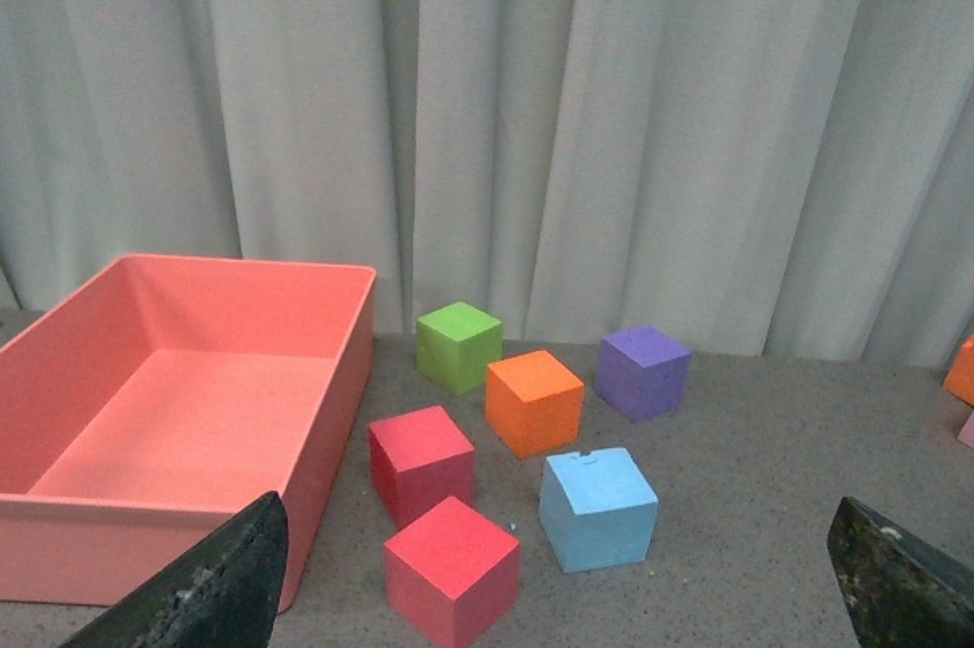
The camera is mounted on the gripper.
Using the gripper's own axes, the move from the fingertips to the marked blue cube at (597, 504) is 0.06 metres to the right, 0.20 metres down and 0.25 metres forward.
